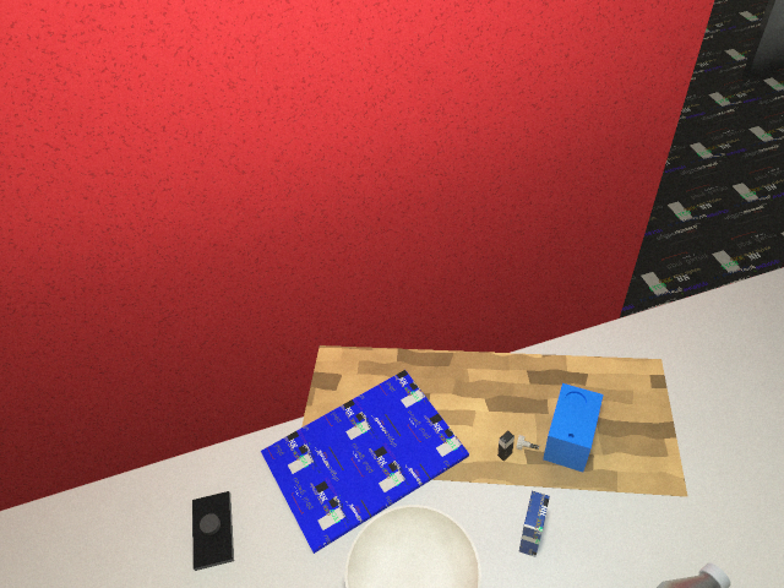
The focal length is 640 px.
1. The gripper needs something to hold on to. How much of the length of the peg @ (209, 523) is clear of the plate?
0.3 in.
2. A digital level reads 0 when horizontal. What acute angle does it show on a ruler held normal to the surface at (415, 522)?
41 degrees.
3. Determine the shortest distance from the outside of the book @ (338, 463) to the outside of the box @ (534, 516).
4.3 in.
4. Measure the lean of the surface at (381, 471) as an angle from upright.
90 degrees.
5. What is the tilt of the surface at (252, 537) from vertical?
90 degrees.
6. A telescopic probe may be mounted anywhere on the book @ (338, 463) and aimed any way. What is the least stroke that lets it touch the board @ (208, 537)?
2.3 in.
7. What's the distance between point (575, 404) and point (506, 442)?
4.1 in.
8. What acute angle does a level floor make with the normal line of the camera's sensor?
49 degrees.
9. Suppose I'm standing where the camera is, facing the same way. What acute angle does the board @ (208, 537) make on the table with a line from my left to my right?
78 degrees.
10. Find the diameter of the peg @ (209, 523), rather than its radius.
1.0 in.
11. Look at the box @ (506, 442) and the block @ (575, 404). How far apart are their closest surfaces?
1.6 in.
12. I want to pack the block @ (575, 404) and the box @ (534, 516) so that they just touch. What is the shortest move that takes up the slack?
3.3 in.
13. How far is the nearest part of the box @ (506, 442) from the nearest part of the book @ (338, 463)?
1.5 in.
